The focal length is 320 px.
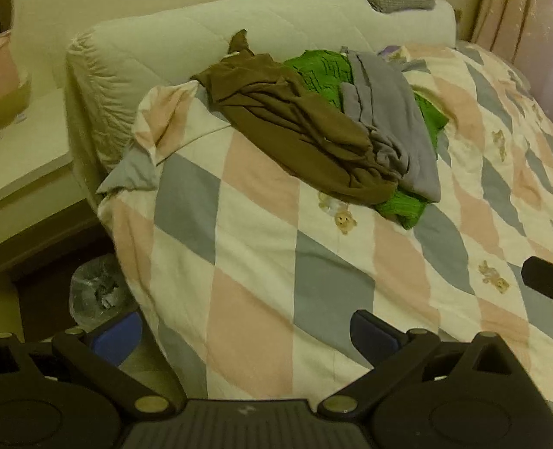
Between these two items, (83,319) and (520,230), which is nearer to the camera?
(520,230)

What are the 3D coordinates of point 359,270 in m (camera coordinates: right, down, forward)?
(0.118, 0.064, 0.436)

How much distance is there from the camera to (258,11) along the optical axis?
0.67 metres

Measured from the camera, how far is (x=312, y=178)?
468 mm

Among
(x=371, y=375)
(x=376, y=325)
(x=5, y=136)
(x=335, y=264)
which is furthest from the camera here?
(x=5, y=136)

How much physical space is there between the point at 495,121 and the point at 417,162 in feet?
1.17

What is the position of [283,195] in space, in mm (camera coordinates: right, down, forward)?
(10, -42, 468)

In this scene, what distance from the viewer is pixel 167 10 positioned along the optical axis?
24.48 inches

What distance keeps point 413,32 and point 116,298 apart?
1.38 metres

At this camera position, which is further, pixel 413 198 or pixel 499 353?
pixel 413 198

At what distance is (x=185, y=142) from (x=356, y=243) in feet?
1.04

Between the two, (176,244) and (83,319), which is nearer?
(176,244)

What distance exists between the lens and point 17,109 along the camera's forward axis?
0.56 m

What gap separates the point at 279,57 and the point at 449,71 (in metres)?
0.44

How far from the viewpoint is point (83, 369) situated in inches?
2.52

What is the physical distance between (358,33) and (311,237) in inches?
29.73

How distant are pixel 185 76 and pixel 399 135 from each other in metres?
0.47

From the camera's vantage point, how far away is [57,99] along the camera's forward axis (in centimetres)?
61.1

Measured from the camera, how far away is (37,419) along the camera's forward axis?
0.133ft

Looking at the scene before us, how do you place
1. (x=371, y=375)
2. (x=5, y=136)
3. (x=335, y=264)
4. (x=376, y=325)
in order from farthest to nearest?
(x=5, y=136) > (x=335, y=264) > (x=376, y=325) > (x=371, y=375)

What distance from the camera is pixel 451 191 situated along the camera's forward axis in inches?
22.60

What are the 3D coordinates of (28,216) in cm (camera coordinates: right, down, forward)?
(-52.0, -1.8, 52.3)

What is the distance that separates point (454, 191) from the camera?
1.890 ft
